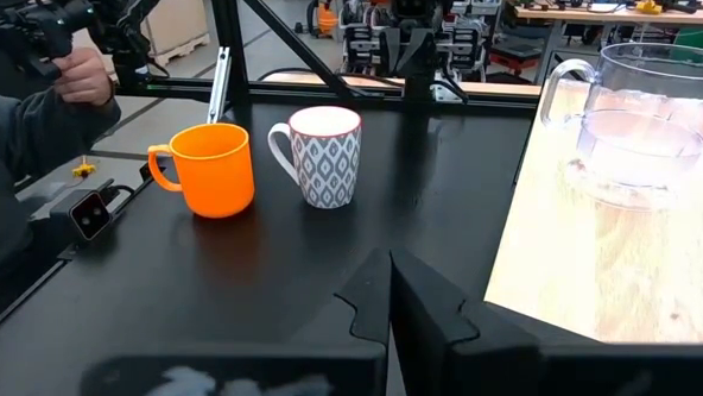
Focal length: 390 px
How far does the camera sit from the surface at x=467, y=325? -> Its depth is about 6.2cm.
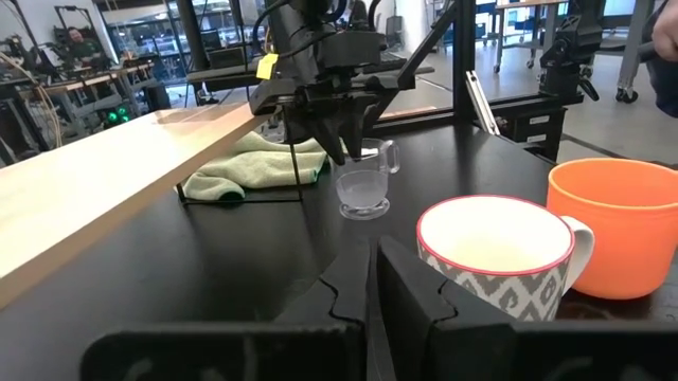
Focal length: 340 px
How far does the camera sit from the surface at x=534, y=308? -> Its depth is about 17.6cm.
